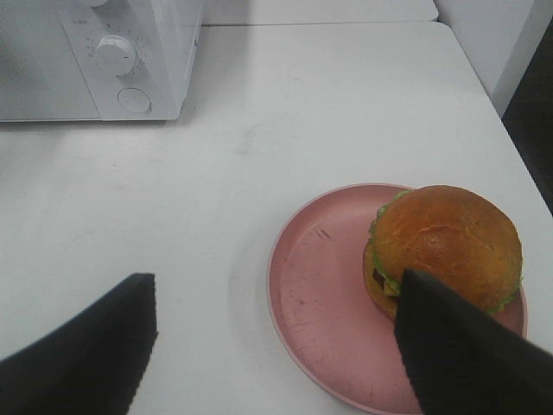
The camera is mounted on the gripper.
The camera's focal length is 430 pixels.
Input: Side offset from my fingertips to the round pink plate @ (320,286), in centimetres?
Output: 4.3 cm right.
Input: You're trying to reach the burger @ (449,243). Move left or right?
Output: Right.
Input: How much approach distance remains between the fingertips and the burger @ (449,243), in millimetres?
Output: 162 mm.
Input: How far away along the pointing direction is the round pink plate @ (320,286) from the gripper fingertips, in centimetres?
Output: 22.4 cm.
